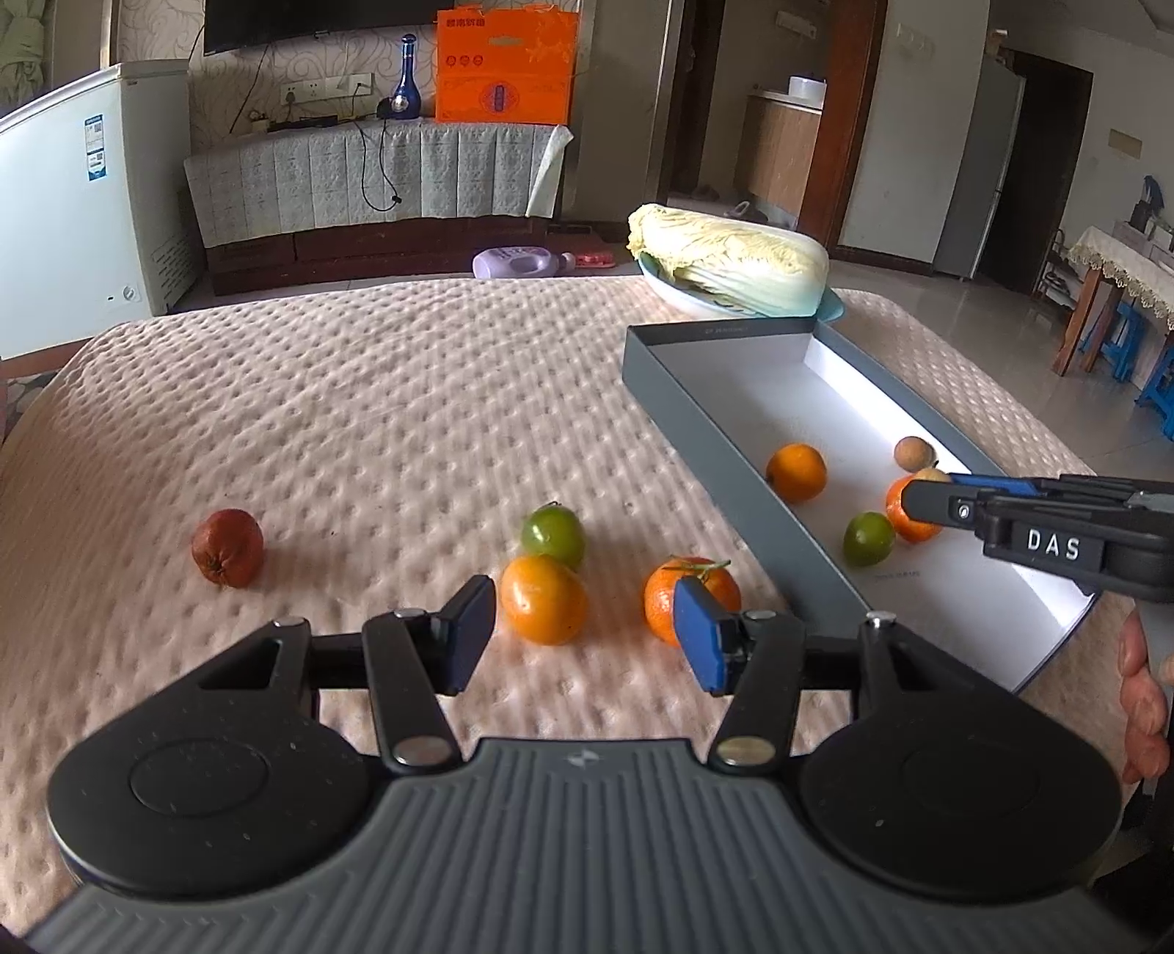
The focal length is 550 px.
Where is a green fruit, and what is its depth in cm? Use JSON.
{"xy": [552, 531], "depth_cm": 22.8}
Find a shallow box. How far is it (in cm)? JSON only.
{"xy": [731, 392], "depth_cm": 36.4}
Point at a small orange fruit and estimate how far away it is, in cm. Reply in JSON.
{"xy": [797, 472], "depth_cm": 26.8}
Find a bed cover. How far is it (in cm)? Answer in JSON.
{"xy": [389, 428], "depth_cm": 30.4}
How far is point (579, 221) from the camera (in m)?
2.004
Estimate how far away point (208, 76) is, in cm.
123.2
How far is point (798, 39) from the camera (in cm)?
256.2
